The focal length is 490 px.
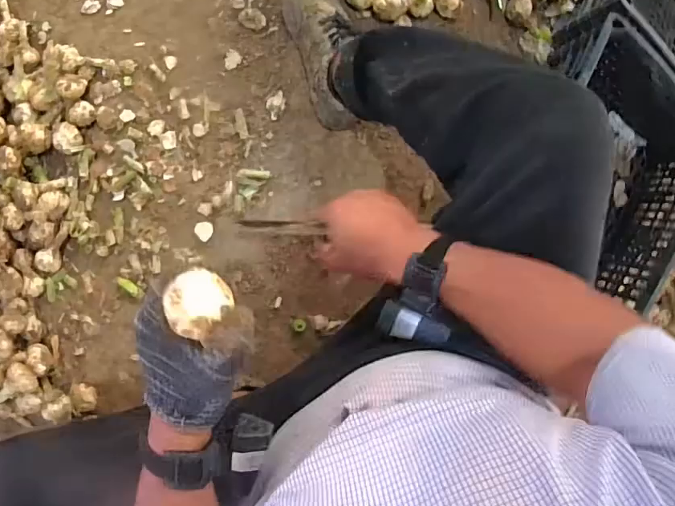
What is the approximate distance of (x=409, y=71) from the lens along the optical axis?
22.00 inches

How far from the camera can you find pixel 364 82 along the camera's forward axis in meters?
0.625

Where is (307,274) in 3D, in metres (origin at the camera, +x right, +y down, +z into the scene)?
(-0.047, 0.033, 0.773)

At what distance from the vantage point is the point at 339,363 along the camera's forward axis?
473 mm

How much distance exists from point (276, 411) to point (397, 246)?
0.184 meters

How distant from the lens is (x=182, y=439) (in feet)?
1.086

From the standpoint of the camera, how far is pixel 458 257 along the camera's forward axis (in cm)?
42.1

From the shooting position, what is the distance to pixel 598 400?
0.311 m

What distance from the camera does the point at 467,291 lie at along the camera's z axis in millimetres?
416

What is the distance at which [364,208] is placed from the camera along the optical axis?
464mm

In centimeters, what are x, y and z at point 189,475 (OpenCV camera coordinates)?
(-10.2, 16.9, 33.2)

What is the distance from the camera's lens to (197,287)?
1.006ft

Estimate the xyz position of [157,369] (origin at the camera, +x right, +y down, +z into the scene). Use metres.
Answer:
(-0.122, 0.083, 0.320)
